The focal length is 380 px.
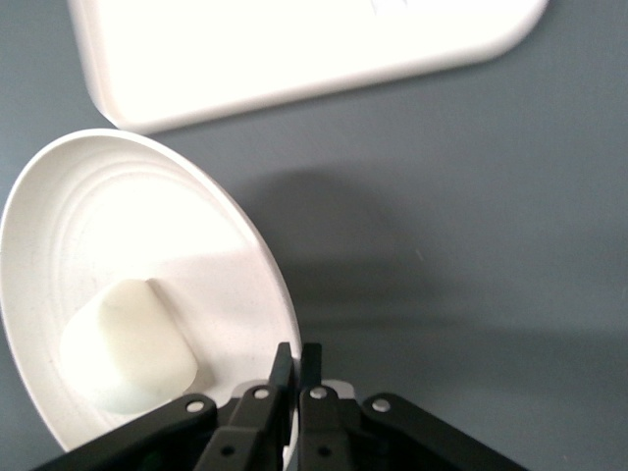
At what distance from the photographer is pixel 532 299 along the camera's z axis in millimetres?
217

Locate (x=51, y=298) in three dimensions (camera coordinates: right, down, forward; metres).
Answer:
(-0.137, 0.032, 0.194)

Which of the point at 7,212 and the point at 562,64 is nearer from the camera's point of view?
the point at 7,212

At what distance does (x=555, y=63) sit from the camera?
0.190 metres

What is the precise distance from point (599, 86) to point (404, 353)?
0.184 m

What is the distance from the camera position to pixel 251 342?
0.572 feet

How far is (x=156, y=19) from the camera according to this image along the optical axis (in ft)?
0.847

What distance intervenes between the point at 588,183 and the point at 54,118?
1.259 ft

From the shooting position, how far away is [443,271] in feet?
0.758

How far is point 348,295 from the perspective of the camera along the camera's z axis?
255 millimetres

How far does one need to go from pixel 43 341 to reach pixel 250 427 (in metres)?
0.159

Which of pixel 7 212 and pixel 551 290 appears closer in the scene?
pixel 7 212

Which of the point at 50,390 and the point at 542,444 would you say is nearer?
the point at 50,390

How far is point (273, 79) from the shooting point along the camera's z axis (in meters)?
0.240

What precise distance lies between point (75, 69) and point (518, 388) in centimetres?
38.9

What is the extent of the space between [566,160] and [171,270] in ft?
0.688

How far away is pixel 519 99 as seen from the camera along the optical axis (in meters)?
0.199

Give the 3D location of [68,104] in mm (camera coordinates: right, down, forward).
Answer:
(-201, -107, 304)

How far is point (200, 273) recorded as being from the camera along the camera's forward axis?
0.576 ft

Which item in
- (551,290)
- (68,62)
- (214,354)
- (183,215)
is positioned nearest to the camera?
(183,215)

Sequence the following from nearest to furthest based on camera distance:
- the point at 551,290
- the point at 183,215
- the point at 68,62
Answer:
the point at 183,215 → the point at 551,290 → the point at 68,62

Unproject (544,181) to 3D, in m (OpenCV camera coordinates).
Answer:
(0.122, -0.030, 0.203)

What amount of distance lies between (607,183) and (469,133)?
0.240 feet
